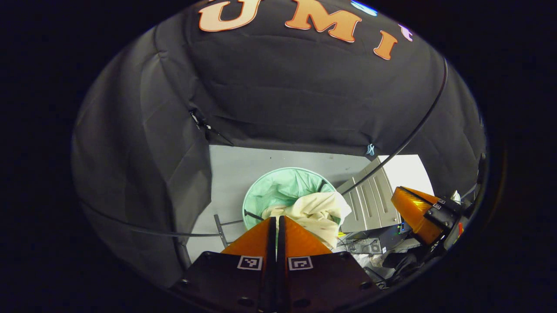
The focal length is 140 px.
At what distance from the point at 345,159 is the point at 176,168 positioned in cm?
151.0

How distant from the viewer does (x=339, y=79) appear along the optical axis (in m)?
0.660

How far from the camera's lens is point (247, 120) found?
0.971 m

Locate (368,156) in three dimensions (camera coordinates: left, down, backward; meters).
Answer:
(-1.041, -0.020, -1.375)

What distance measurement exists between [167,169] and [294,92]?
96.4cm

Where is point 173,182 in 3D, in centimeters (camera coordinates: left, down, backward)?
(69.4, 18.4, -71.1)

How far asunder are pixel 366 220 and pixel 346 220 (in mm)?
243

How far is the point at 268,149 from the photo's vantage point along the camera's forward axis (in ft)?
4.289

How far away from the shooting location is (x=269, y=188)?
732 mm

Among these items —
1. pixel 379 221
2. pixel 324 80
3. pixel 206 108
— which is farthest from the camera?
pixel 206 108

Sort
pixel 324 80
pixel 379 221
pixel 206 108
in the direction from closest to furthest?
pixel 379 221
pixel 324 80
pixel 206 108

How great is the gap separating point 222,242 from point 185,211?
1.259 feet

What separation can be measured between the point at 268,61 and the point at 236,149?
0.922 m

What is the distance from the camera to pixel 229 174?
1.147m

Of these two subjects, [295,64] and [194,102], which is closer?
[295,64]

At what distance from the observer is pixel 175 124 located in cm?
68.1

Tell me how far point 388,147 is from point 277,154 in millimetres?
1344

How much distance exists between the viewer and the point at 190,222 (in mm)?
839

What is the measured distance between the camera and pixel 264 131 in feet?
3.563

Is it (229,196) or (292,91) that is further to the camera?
(229,196)

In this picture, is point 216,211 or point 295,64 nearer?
point 295,64

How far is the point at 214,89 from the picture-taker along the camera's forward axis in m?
0.693

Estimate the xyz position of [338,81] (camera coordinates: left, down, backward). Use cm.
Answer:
(-36.6, -53.5, -67.3)
